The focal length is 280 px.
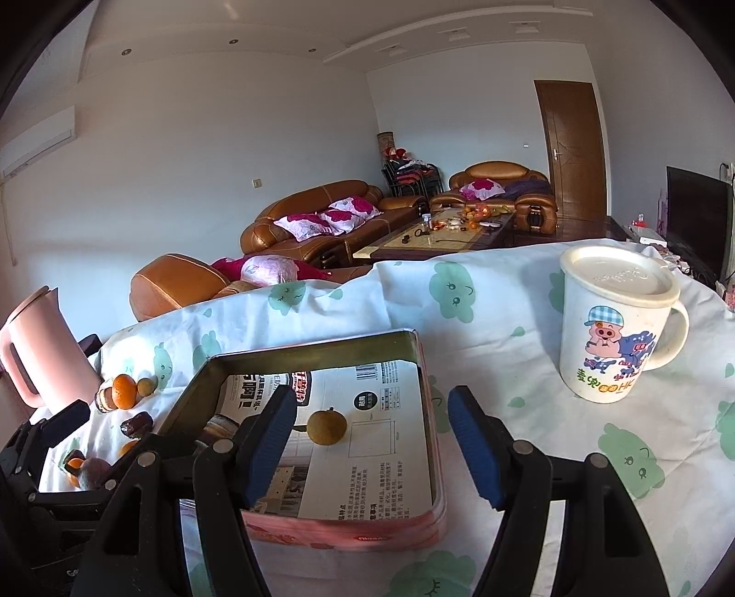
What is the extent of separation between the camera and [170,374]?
29.6 centimetres

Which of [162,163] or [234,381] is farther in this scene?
[162,163]

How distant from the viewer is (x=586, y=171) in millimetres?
2687

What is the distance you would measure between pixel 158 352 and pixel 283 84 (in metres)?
3.606

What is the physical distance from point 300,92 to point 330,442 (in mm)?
3895

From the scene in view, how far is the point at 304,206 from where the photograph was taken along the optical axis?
2723 millimetres

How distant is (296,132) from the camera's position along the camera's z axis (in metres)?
2.764

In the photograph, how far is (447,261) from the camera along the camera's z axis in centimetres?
27.6

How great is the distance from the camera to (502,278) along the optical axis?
253mm

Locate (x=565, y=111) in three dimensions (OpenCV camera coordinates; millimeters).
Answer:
(2695, -2828, 2392)

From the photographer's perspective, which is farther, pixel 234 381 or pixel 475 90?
pixel 475 90

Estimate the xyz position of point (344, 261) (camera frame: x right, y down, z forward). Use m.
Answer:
(-0.218, -0.461, 2.315)

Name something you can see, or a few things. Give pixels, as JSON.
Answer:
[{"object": "lidded cartoon mug", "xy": [616, 322]}]

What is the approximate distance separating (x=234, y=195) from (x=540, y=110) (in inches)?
159.80

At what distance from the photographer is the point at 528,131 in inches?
112.20

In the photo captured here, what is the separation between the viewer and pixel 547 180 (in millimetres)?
2773

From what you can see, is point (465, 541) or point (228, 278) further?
point (228, 278)

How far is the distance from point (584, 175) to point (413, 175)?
8.355 ft
